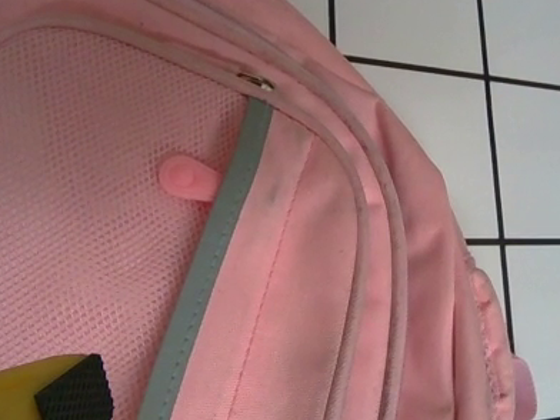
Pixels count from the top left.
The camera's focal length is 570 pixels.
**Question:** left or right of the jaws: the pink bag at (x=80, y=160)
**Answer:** Left.

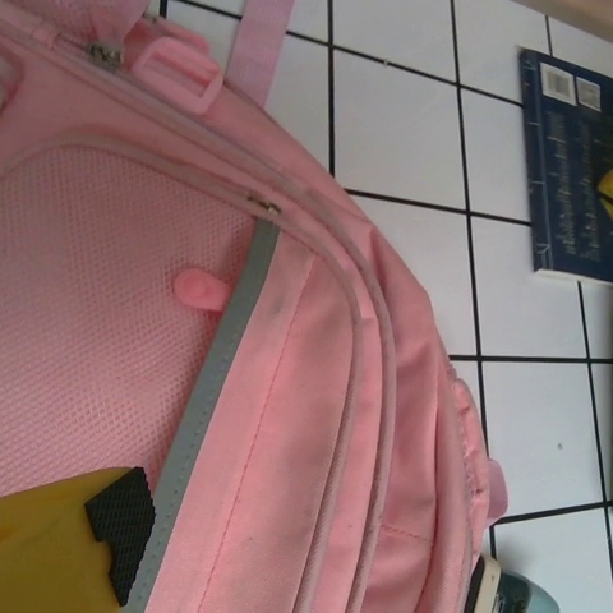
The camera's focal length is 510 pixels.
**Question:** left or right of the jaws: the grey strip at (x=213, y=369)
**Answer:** Left.

